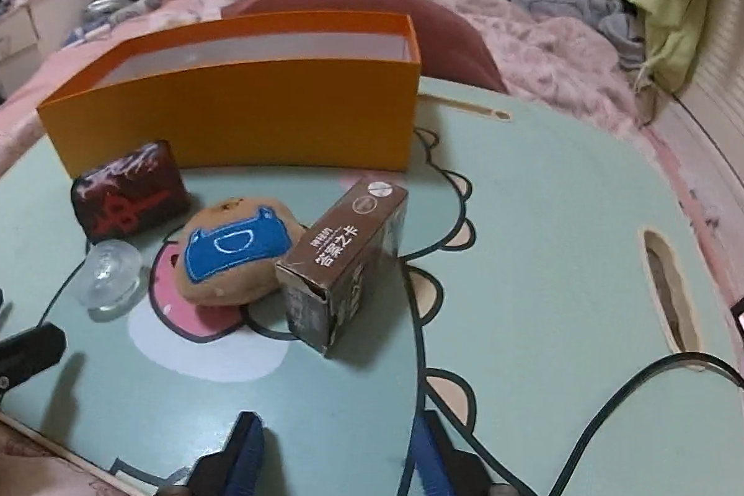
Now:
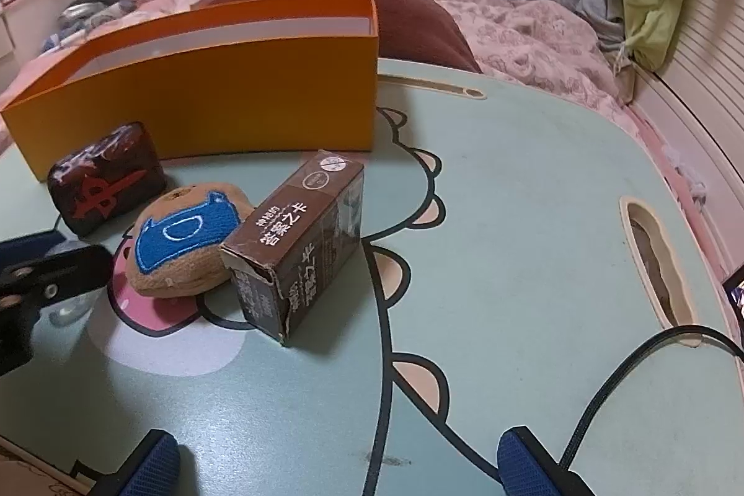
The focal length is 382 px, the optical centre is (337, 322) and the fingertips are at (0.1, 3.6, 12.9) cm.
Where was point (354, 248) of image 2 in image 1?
[392, 267]
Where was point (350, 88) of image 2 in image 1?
[388, 111]
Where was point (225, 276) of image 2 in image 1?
[272, 288]
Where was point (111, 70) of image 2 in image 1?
[148, 77]
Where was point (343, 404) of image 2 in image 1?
[379, 413]
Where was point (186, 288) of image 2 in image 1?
[234, 298]
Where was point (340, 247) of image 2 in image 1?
[380, 267]
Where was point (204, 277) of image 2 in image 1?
[252, 289]
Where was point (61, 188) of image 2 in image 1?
[83, 204]
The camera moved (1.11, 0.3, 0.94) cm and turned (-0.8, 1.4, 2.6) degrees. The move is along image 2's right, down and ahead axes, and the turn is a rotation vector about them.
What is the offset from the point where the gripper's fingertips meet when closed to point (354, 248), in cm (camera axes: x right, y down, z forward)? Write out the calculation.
In image 1: (392, 267)
Lens distortion: small
Without the rotation = (392, 267) rotated by (0.8, -1.4, -2.6) degrees = (380, 260)
Disparity in x = 380 − 354 = 26 px
Pixels from centre = 380 − 337 = 43 px
Depth = (focal length × move right − pixels from centre × move ahead) ÷ disparity = (382 × 1.11 − 43 × 0.94) ÷ 26 = (424.02 − 40.42) ÷ 26 = 383.6 ÷ 26 = 14.8 cm
Right of the camera = (x − centre x) × depth ÷ focal length = (354 − 337) × 14.8 ÷ 382 = 0.7 cm
Down from the camera = (y − centre y) × depth ÷ focal length = (248 − 322) × 14.8 ÷ 382 = -2.9 cm
From the fingertips = (right, down, depth) − fingertips = (0.7, -2.9, 14.8) − (0.1, 3.6, 12.9) = (0.6, -6.5, 1.9) cm
Would the fingertips close on that exact spot? no
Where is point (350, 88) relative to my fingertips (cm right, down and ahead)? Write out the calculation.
In image 1: (388, 111)
Lens distortion: too large to triangulate
Estimated depth ≈ 15.7 cm
Right of the camera ≈ 0.6 cm
Down from the camera ≈ -11.1 cm
From the fingertips = (right, down, depth) − fingertips = (0.6, -11.1, 15.7) − (0.1, 3.6, 12.9) = (0.5, -14.7, 2.8) cm
Would the fingertips close on that exact spot? no
